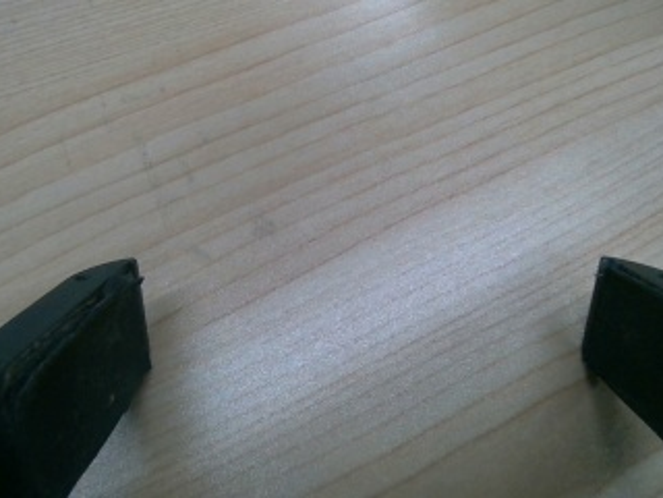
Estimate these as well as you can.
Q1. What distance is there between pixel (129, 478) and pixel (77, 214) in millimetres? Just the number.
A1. 64

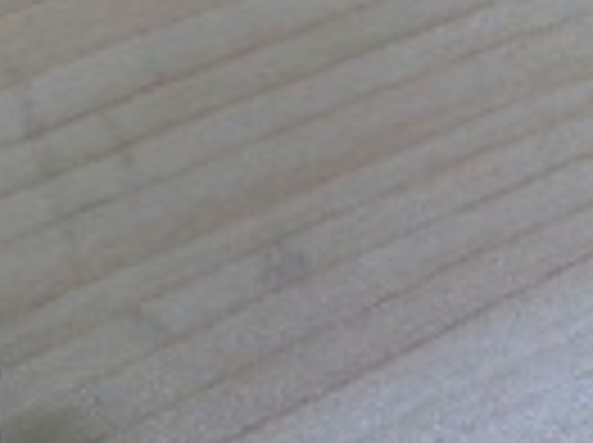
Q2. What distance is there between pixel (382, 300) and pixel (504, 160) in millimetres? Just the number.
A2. 23

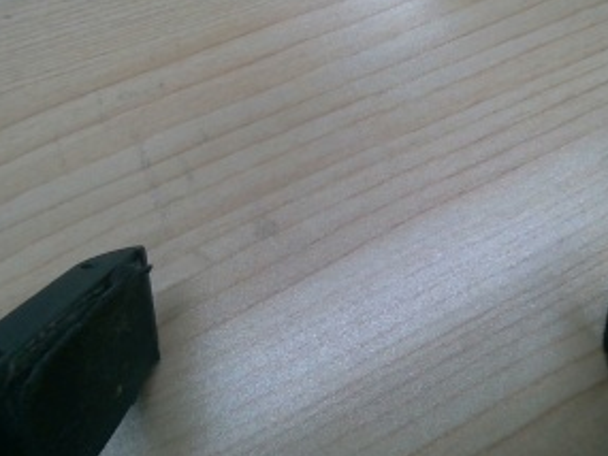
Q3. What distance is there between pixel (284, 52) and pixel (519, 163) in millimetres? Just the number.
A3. 72

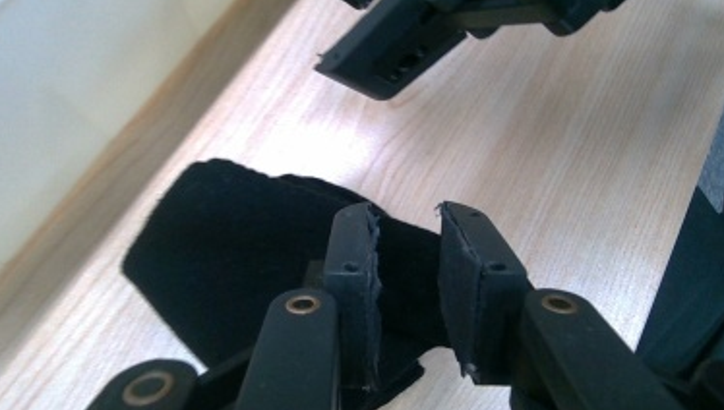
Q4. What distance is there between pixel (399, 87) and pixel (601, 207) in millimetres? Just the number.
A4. 109

